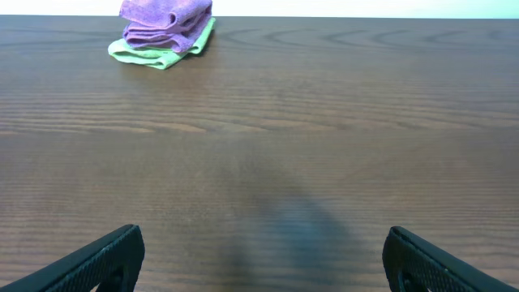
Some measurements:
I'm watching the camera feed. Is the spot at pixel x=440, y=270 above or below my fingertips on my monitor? The spot at pixel x=440, y=270 appears below the fingertips in the picture.
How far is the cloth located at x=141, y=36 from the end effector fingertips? It measures 0.389 m.
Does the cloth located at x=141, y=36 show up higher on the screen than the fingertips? Yes.
